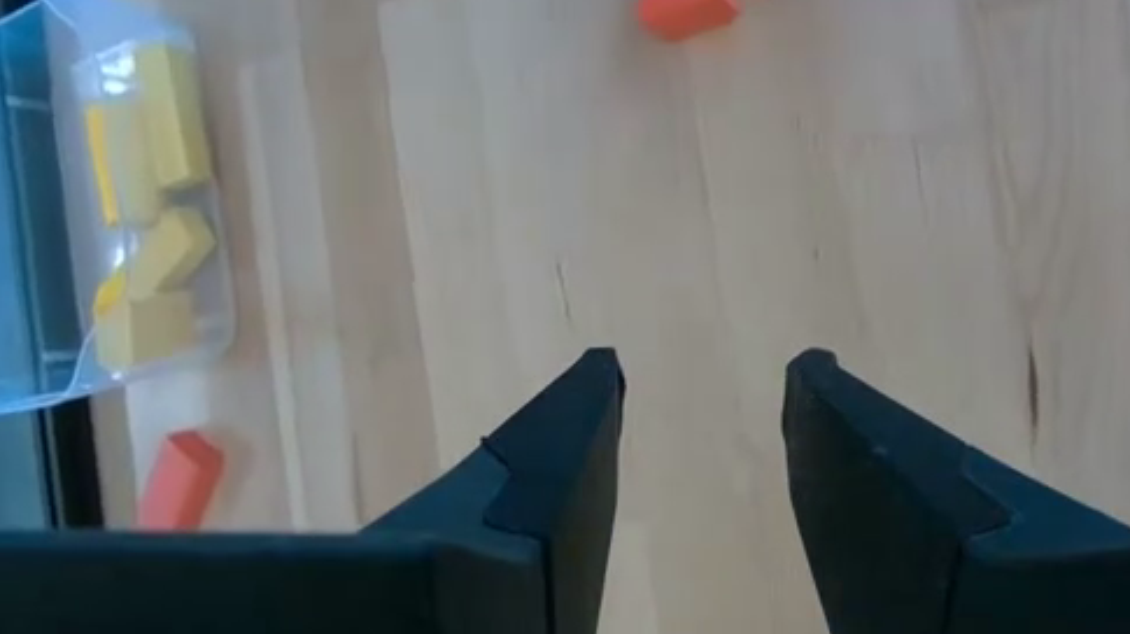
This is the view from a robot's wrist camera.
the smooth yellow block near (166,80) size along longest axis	7 centimeters
